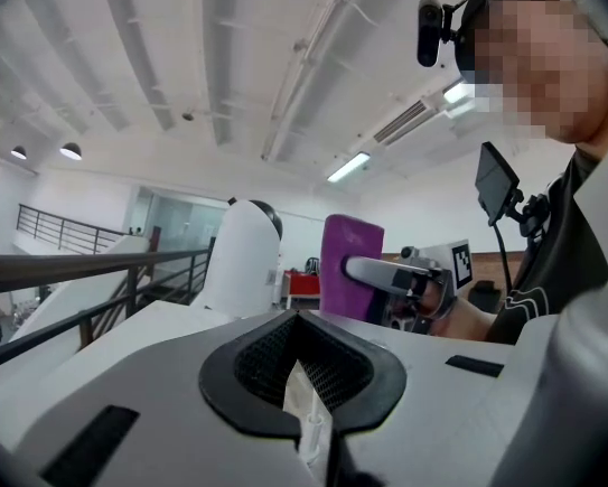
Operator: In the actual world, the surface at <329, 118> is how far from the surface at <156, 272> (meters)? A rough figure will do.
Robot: About 5.51 m.
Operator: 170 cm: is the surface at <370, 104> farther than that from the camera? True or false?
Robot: True.
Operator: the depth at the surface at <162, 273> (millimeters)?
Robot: About 3762 mm.
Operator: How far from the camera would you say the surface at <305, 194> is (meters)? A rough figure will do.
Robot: About 4.71 m.
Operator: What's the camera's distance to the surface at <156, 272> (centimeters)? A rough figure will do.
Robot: About 363 cm.
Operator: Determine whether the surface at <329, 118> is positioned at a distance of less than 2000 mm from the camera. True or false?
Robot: False.
